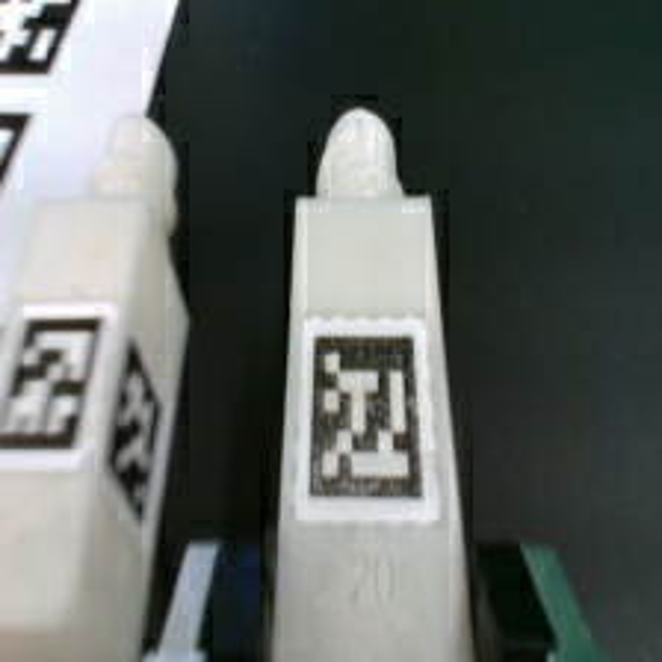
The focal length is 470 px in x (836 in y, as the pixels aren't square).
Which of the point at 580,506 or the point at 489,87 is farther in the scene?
the point at 489,87

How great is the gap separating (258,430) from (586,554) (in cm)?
8.5

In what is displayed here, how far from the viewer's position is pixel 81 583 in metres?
0.091

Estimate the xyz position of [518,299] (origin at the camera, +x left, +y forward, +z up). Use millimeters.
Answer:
(-54, 139, 4)

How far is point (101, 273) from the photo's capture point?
0.374 ft

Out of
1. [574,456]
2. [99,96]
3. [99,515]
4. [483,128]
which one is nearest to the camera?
[99,515]

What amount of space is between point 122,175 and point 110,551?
6.2 centimetres

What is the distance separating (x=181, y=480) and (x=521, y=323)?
0.325ft

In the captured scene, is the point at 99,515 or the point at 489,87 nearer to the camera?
the point at 99,515

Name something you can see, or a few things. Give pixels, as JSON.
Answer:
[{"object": "white leg", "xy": [370, 385]}]

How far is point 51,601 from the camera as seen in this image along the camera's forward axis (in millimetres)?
88

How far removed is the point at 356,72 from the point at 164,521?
11.6 centimetres

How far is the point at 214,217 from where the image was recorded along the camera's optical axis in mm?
159

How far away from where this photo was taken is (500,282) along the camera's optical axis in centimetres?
14.2

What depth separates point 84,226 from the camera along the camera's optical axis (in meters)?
0.120

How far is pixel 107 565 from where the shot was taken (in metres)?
0.100

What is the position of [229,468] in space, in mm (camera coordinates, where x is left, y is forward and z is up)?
(29, 126, -22)

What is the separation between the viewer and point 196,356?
0.458ft
